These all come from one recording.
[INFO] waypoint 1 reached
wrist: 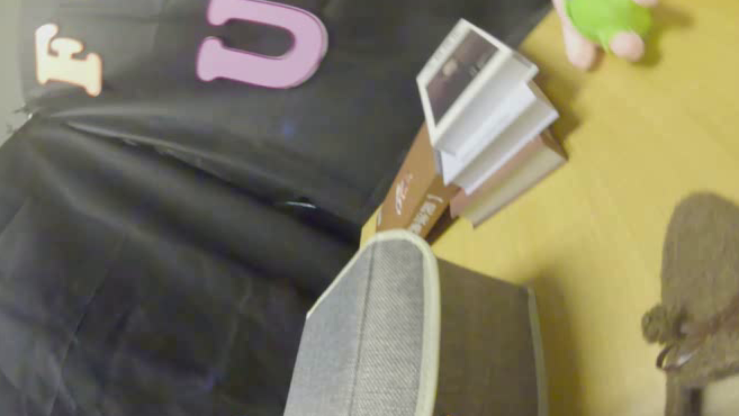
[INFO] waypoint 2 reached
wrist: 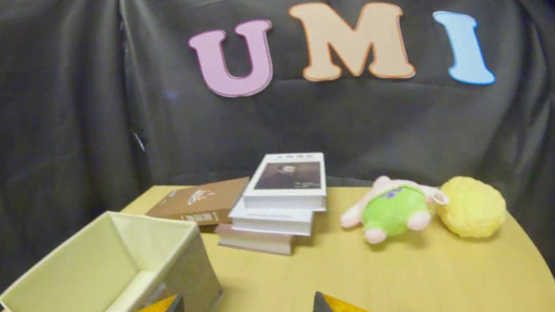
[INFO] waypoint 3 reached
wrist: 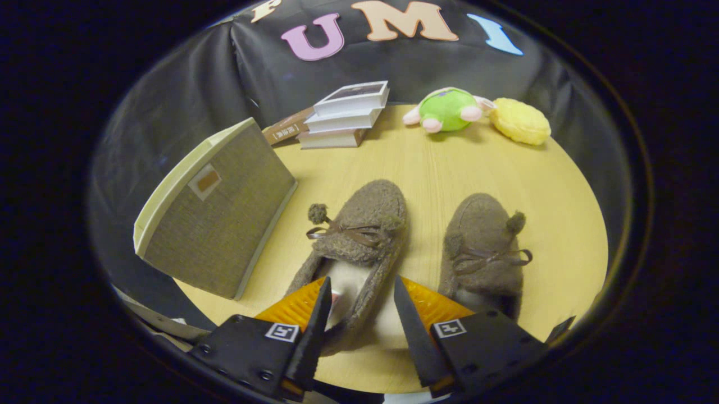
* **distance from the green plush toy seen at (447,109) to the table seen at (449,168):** 0.15 m.
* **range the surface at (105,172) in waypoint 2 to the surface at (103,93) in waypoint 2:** 0.35 m.
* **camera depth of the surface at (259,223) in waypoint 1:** 0.98 m.
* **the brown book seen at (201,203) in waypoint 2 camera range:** 0.60 m.
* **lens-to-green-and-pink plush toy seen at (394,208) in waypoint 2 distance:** 0.45 m.
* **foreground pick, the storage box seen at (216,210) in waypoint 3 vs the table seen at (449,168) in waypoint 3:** The storage box.
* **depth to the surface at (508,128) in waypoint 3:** 0.28 m.
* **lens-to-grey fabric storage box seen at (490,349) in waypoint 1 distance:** 0.25 m.
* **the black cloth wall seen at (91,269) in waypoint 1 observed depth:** 0.72 m.
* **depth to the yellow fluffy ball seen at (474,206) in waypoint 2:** 0.42 m.
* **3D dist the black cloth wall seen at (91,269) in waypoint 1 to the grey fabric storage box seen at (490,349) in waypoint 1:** 0.92 m.
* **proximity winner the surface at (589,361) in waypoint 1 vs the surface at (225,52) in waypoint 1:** The surface at (589,361) in waypoint 1.
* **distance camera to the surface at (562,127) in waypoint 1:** 0.40 m.
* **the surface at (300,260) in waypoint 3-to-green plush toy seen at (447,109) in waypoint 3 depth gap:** 0.06 m.
